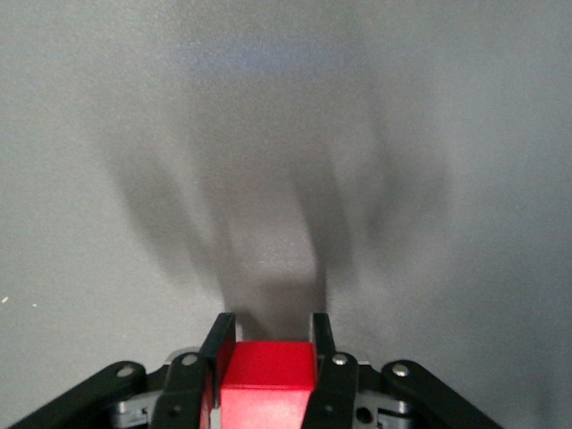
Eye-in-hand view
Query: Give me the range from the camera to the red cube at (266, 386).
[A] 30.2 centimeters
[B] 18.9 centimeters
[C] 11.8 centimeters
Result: C
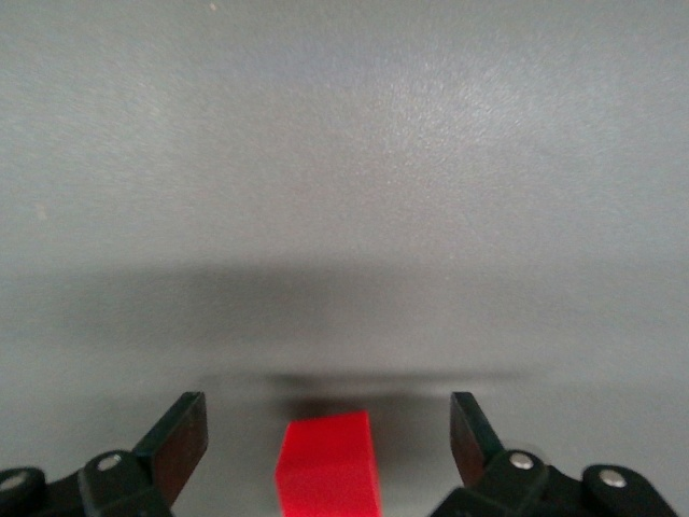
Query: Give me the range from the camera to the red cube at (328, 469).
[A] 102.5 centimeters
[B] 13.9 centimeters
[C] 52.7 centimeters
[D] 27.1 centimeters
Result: B
